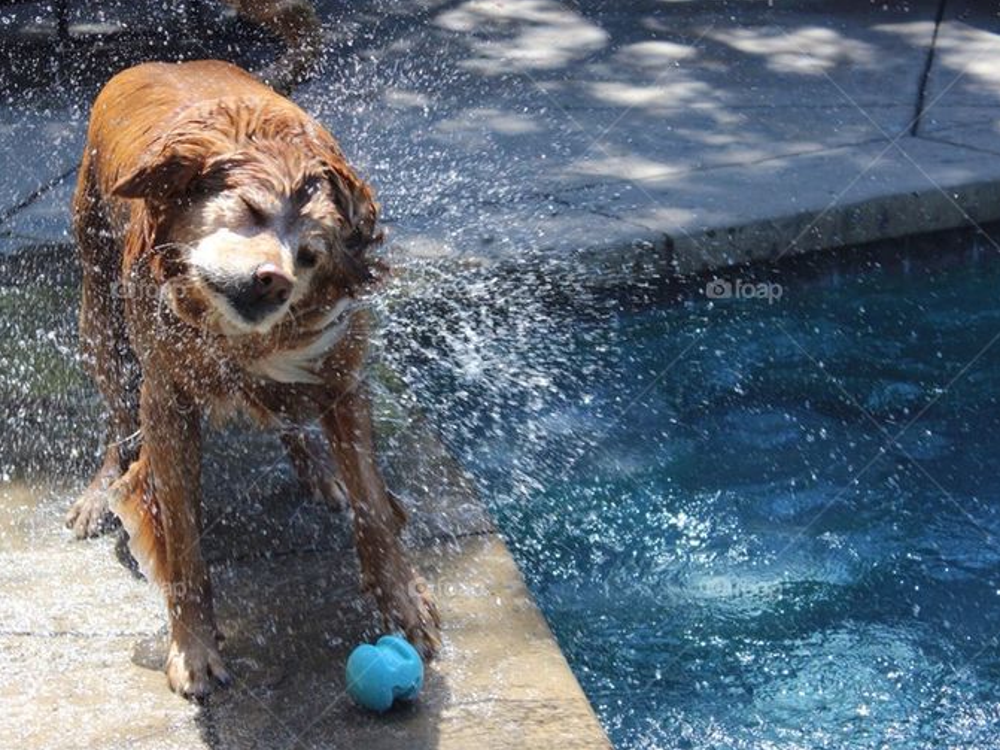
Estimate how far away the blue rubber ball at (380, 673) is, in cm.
310.9
